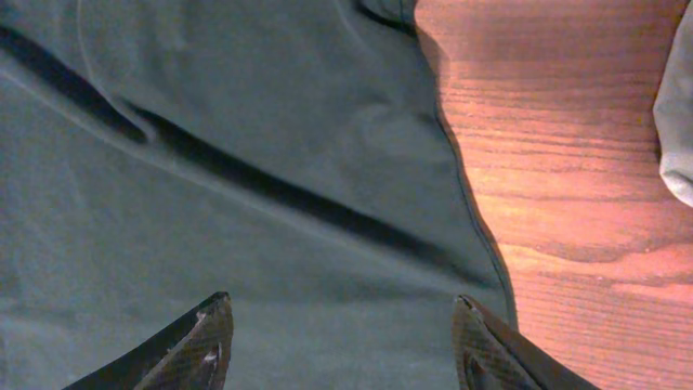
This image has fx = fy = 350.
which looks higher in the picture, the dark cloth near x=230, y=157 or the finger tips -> the dark cloth near x=230, y=157
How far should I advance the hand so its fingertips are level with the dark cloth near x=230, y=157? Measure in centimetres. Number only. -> 17.6
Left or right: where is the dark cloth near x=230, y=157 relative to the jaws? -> left
